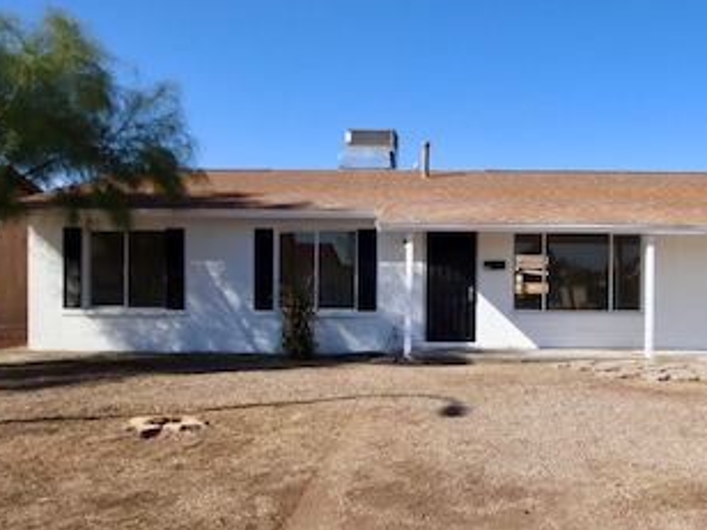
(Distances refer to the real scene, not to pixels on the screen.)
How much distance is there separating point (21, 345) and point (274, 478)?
15.2 metres

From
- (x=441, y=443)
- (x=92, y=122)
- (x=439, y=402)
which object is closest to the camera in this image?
(x=441, y=443)

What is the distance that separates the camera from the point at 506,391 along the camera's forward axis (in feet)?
31.5

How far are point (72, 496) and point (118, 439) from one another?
1.84 m

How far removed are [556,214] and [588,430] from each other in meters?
7.09

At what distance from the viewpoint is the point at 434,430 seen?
24.5 ft

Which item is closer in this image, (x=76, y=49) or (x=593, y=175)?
(x=76, y=49)

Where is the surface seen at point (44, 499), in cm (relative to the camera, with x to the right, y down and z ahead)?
(-224, 176, 579)

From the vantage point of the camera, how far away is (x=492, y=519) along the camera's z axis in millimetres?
4799

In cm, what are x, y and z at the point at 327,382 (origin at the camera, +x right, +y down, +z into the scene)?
(-34, 176, 1091)

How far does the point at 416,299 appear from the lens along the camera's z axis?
14.3m

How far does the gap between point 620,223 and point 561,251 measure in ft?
4.90

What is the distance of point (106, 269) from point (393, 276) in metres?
5.80

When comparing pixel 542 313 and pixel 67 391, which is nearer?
pixel 67 391

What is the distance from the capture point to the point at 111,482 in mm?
6151

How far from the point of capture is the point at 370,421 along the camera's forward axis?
8060mm

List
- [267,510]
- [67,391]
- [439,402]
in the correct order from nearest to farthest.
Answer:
[267,510]
[439,402]
[67,391]

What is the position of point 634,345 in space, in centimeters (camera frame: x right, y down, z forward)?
(569, 163, 1368)

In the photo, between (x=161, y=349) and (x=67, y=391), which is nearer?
(x=67, y=391)

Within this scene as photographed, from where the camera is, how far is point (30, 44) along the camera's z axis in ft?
40.8

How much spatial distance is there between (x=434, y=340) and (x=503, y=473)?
8512mm

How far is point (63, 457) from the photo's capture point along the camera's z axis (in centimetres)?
702

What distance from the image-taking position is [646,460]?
19.8 feet
